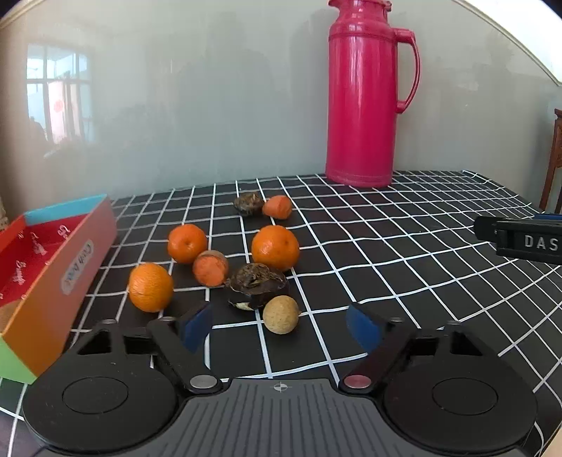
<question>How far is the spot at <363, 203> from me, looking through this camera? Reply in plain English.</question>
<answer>From the viewpoint of this photo, the spot at <363, 203> is 0.390 meters away.</answer>
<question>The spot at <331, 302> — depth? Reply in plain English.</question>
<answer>The spot at <331, 302> appears at a camera distance of 0.207 meters.</answer>
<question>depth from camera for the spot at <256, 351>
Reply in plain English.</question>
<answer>Looking through the camera, the spot at <256, 351> is about 0.167 meters away.</answer>
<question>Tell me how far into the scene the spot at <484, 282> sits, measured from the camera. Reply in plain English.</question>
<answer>Seen from the camera, the spot at <484, 282> lies at a depth of 0.214 meters.</answer>
